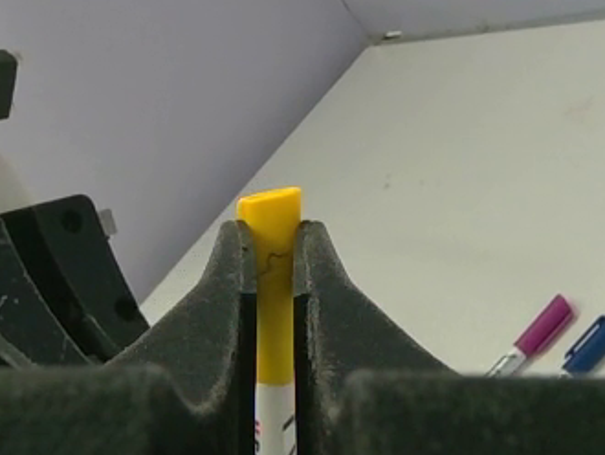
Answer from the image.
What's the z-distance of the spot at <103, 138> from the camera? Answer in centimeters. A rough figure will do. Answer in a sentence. The range from the camera to the spot at <103, 138> is 77 centimeters.
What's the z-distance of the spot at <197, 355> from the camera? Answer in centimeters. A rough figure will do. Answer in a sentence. The range from the camera to the spot at <197, 355> is 8 centimeters.
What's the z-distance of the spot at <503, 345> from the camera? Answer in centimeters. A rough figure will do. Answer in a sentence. The range from the camera to the spot at <503, 345> is 45 centimeters.
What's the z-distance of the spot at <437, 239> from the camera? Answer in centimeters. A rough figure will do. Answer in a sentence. The range from the camera to the spot at <437, 239> is 56 centimeters.
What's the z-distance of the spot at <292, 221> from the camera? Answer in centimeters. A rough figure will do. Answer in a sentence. The range from the camera to the spot at <292, 221> is 14 centimeters.
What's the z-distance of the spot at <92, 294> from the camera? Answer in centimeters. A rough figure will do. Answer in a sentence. The range from the camera to the spot at <92, 294> is 21 centimeters.
